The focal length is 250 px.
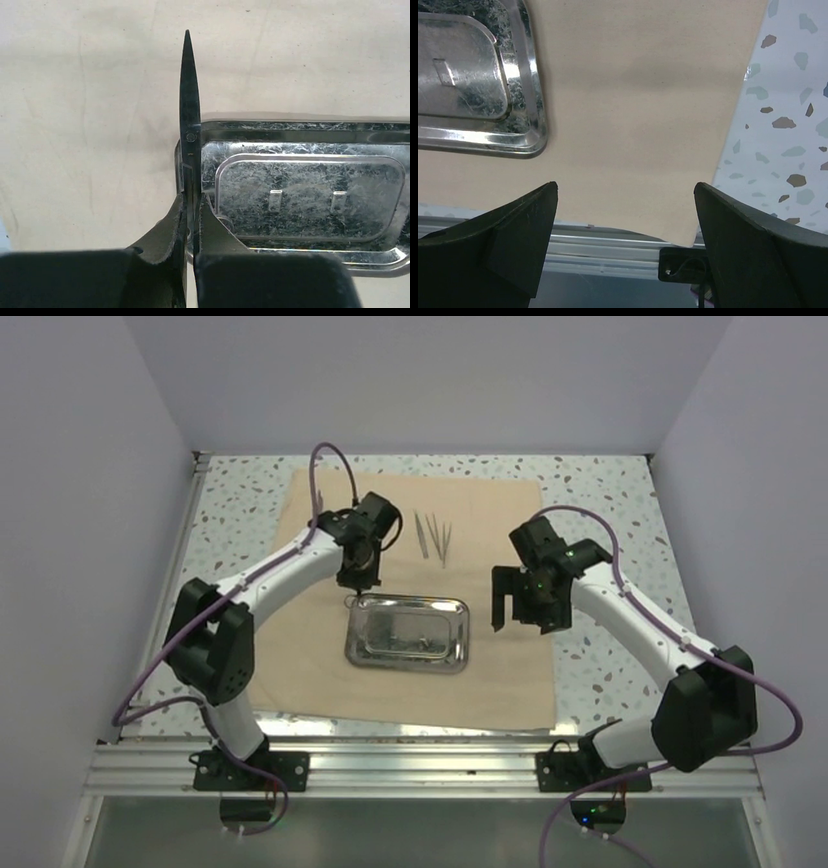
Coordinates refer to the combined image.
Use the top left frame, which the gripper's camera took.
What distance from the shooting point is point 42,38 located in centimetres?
19.8

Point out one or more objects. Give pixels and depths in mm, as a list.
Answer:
- cloth [84,128]: 225 mm

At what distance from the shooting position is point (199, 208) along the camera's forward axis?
0.385 feet

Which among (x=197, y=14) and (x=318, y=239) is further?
(x=318, y=239)

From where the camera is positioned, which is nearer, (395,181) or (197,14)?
(197,14)

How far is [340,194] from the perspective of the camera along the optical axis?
23.4 centimetres

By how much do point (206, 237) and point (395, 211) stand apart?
0.24 metres

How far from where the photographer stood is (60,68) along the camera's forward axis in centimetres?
20.6

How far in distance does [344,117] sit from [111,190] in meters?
0.22

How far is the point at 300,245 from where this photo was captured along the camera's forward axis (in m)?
0.26

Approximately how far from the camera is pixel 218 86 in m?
0.20

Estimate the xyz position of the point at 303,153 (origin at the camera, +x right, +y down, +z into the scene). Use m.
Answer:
(0.083, -0.003, 0.221)

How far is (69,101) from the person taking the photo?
0.710ft

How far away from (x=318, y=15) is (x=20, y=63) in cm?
24.1

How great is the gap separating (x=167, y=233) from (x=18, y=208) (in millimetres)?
262

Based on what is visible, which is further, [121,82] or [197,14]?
[121,82]

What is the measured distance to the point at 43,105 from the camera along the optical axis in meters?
0.22

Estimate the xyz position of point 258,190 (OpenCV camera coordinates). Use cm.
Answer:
(4.7, 3.2, 23.7)
